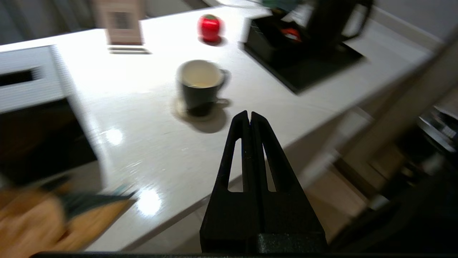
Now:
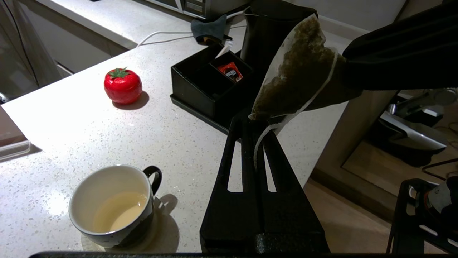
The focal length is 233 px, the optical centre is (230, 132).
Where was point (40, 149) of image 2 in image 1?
[150, 53]
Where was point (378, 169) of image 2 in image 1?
hidden
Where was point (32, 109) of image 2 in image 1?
[148, 29]
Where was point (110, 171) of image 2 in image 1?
[198, 62]
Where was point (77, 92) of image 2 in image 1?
[176, 26]
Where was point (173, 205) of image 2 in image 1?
[227, 104]
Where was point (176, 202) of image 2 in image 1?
[231, 103]
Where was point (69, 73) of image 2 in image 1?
hidden
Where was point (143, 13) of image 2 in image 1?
out of view
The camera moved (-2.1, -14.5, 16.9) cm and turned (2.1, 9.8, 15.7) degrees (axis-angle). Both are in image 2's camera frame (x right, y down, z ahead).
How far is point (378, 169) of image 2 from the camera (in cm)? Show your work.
Same point in image 1: hidden, so can't triangulate
Depth ≈ 148.1 cm
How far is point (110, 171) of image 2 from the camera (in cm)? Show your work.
Same point in image 1: (198, 62)
Lens distortion: small
Without the rotation = (198, 62) rotated by (-2.1, -9.8, -15.7) degrees = (139, 85)
Shift in y = 85 - 171 = -86 px
Pixels from centre = 85 - 132 = -47 px
Depth = (focal length * move down - pixels from centre * move ahead) / shift = (233 * (-14.5) - (-47) * 16.9) / (-86) = (-3378.5 - (-794.3)) / (-86) = -2584.2 / (-86) = 30.0 cm
